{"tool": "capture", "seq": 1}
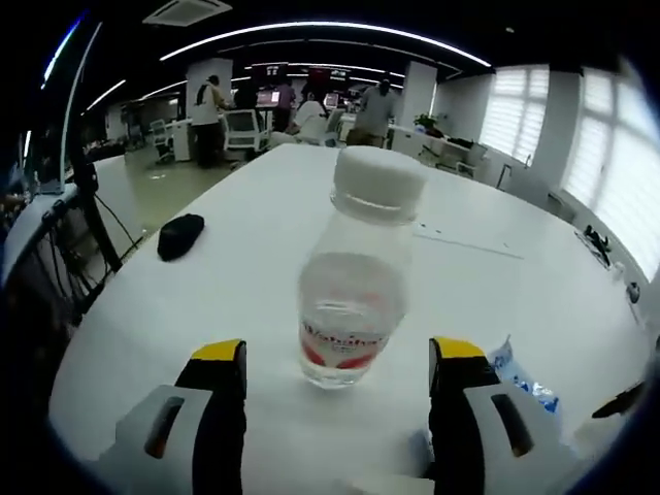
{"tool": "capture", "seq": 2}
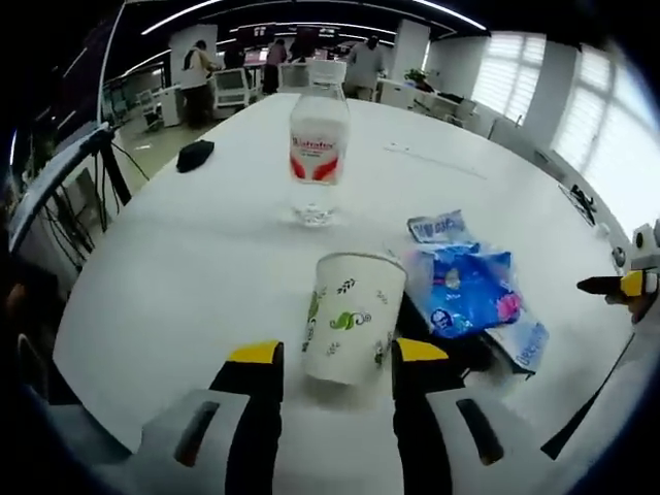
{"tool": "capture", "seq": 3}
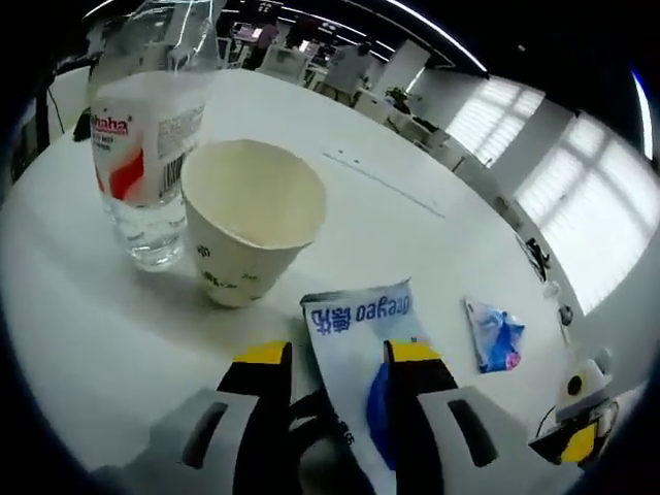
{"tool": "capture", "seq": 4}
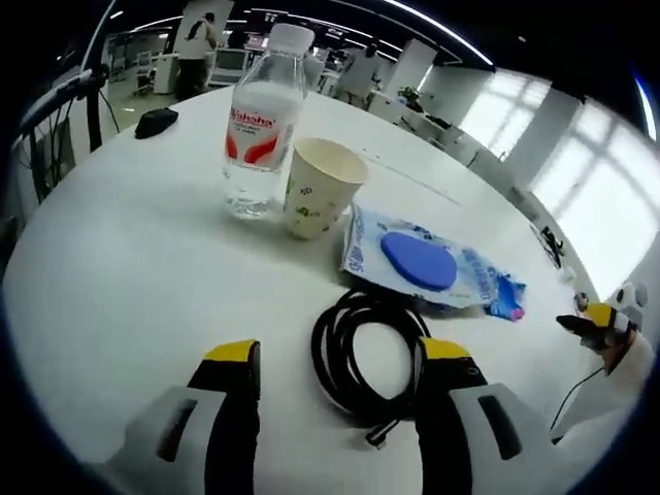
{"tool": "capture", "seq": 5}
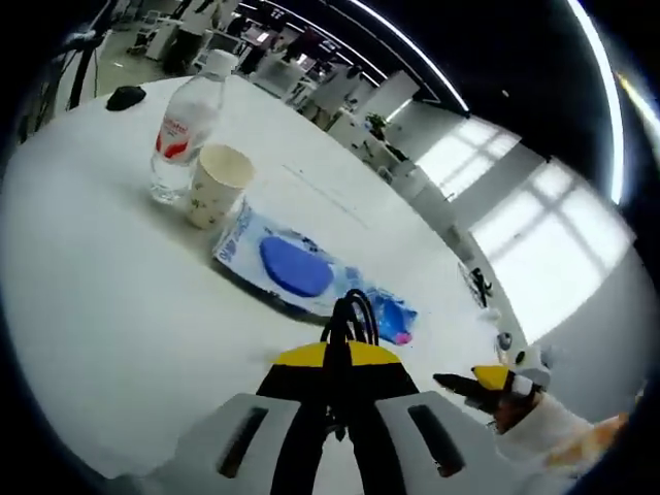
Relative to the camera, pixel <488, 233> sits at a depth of 234.2 centimetres.
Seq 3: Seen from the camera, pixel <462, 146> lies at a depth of 309.4 centimetres.
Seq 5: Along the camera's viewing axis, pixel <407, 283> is 53.2 centimetres out.
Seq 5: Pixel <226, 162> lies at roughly 20.9 centimetres from the camera.
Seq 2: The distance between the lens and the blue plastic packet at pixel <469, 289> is 17.0 centimetres.
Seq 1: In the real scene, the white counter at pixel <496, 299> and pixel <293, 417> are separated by 31.1 centimetres, point to point.
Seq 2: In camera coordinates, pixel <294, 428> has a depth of 11.6 centimetres.
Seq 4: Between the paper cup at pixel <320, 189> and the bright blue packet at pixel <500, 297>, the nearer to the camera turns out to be the paper cup.
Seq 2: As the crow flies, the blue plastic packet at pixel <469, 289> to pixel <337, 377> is 14.1 centimetres.
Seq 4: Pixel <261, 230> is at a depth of 20.1 centimetres.
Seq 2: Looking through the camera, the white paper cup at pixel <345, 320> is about 11.9 centimetres away.
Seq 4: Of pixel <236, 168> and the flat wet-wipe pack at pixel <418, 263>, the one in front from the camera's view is pixel <236, 168>.
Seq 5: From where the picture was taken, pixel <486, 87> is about 234.3 centimetres away.
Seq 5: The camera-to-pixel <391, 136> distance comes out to 549.5 centimetres.
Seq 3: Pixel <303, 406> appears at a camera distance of 9.5 centimetres.
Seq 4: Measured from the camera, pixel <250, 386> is 6.9 centimetres away.
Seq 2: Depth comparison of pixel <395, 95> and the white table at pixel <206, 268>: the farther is pixel <395, 95>.
